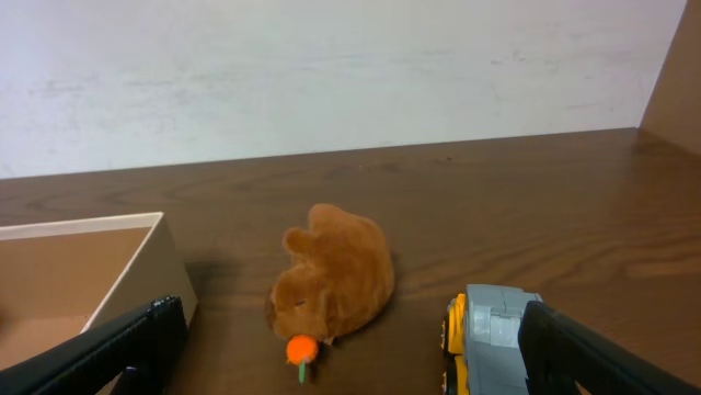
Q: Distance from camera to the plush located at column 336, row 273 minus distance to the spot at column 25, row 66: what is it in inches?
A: -10.4 inches
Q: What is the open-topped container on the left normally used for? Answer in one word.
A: Storage
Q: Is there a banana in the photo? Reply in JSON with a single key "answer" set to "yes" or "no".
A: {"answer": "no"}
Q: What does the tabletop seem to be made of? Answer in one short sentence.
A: It seems to be made of dark brown wood.
